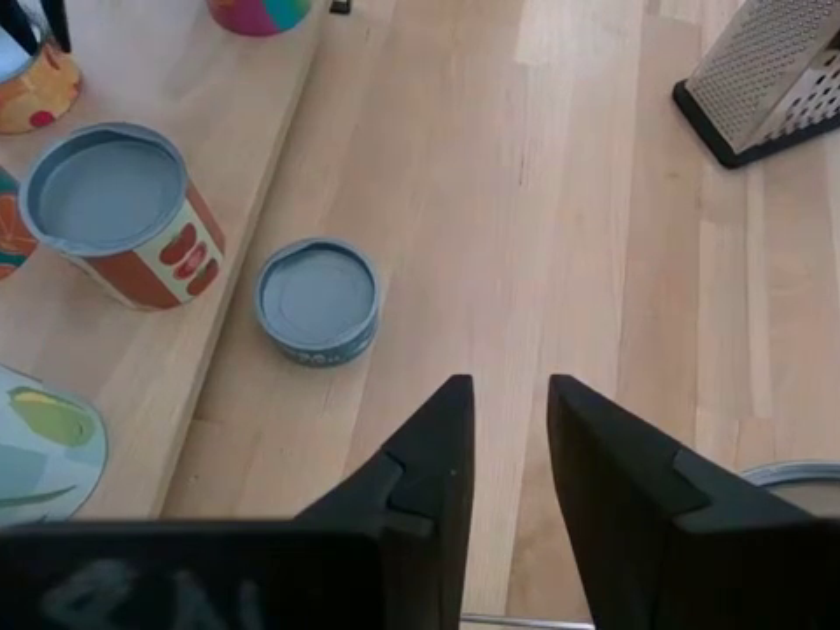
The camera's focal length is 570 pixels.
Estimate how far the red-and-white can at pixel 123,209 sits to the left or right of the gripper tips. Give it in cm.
Left 15.1 cm.

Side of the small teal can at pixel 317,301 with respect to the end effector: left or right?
Left.

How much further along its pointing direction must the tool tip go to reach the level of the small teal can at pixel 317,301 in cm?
18.7 cm.

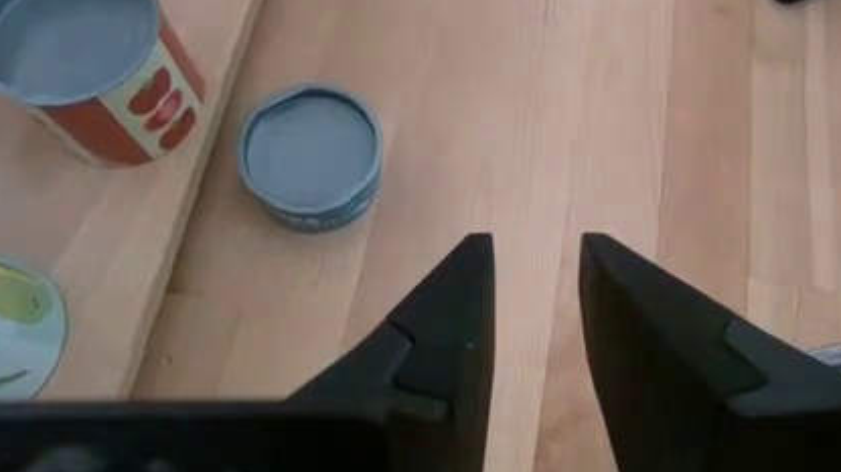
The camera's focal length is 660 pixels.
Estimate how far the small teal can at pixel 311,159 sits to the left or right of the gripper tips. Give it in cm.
Left 8.7 cm.

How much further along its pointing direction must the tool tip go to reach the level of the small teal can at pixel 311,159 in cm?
18.6 cm.

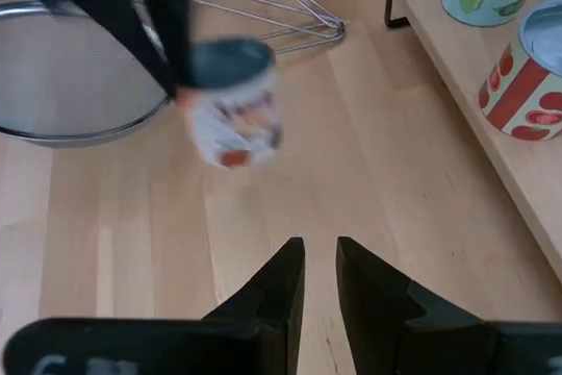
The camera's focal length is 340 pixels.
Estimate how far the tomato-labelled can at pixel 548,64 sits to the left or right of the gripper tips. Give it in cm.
Right 13.8 cm.

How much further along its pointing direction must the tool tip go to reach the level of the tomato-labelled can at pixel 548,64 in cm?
10.6 cm.

